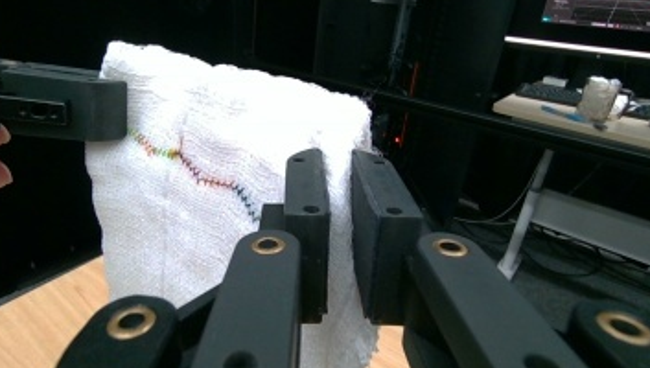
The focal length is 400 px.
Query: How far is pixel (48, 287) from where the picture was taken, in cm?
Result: 52.4
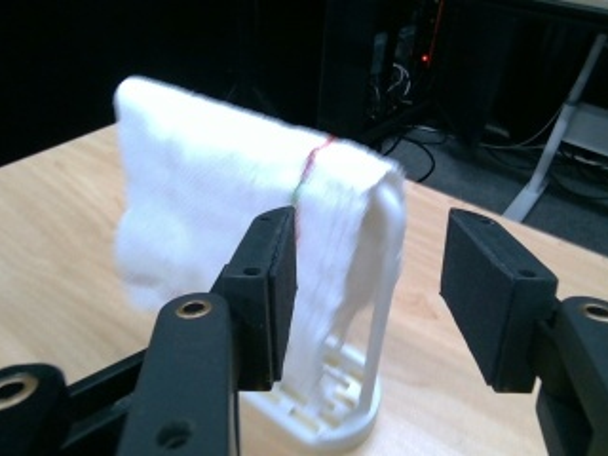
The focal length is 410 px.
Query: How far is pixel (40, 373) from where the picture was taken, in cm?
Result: 6.1
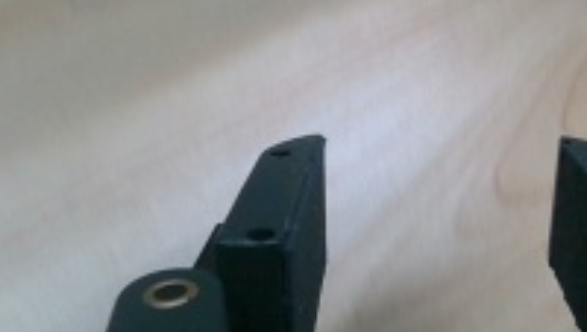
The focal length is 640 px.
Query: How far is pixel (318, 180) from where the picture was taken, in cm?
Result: 9.1
